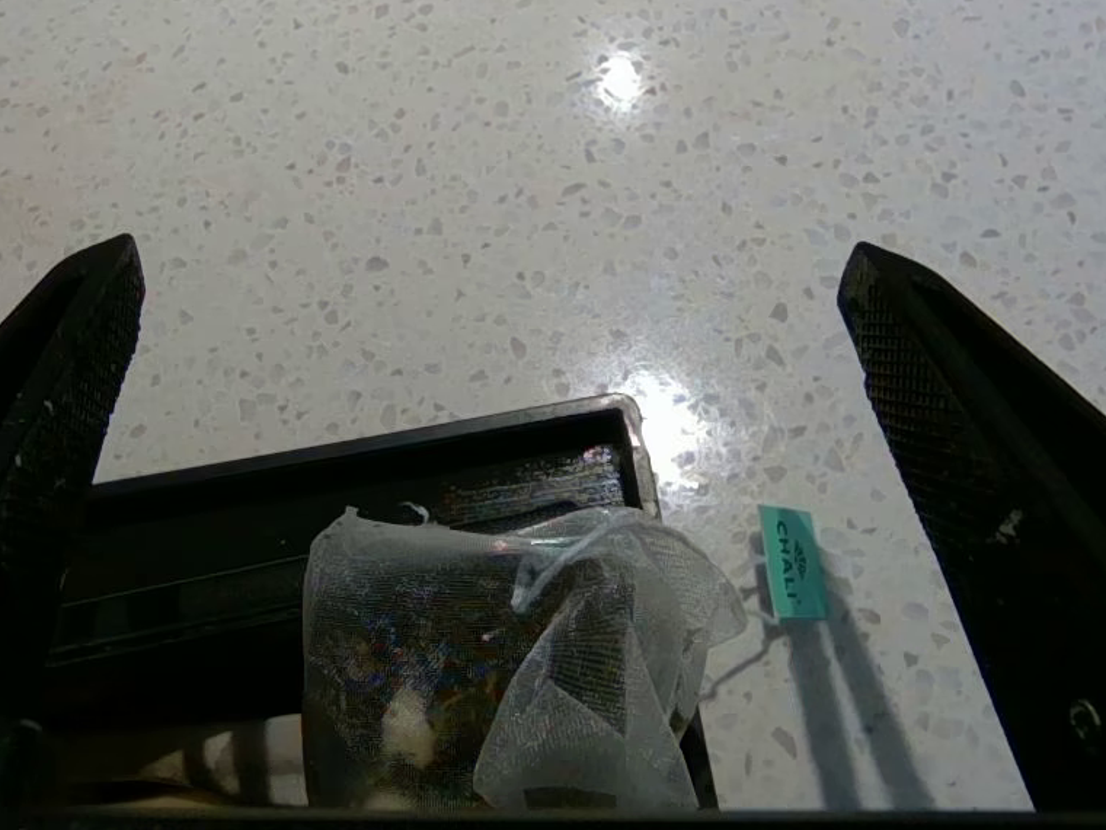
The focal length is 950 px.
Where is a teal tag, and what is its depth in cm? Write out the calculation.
Position in the image: (793, 562)
Opposite edges: (785, 508), (800, 618)
Size in the image = √((800 - 785)² + (618 - 508)²) = 111 px
Actual size ≈ 2.1 cm
Distance from the camera = focal length · actual size / size in the image = 950 · 2.1 / 111 = 18.0 cm
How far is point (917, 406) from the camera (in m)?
0.095
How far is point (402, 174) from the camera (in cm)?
24.2
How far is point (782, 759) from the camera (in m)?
0.179
